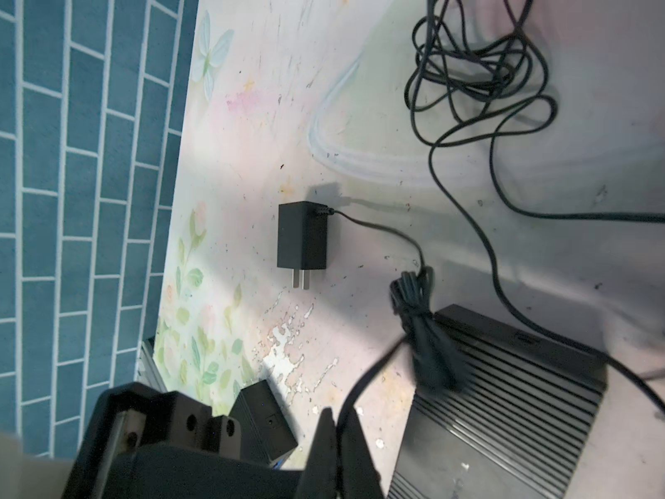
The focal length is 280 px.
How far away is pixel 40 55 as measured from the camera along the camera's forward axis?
36.9cm

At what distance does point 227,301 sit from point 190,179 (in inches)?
7.73

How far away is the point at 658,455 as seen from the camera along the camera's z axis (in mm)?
104

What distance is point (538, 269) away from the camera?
0.133 metres

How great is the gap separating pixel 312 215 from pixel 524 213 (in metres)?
0.137

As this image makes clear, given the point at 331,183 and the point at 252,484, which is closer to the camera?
the point at 252,484

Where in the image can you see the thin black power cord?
(365,379)

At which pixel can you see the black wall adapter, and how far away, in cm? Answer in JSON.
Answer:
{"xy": [301, 235], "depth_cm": 21.5}

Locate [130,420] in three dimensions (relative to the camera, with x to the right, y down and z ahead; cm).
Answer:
(-8.1, 6.4, 11.1)

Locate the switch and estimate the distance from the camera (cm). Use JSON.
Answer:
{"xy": [504, 410], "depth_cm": 11.7}

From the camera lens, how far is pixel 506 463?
11.7 centimetres

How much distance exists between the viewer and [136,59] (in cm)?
43.3

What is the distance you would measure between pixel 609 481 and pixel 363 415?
130 millimetres

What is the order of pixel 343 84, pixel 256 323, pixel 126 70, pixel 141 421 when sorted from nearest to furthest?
pixel 141 421, pixel 343 84, pixel 256 323, pixel 126 70

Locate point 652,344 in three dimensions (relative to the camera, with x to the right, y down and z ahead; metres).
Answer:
(0.127, 0.035, 0.107)

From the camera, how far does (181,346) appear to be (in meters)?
0.439

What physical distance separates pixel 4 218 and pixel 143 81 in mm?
260

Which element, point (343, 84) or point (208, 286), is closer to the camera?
point (343, 84)

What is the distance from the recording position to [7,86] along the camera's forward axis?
35.8 cm

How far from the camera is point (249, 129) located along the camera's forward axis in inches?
12.37
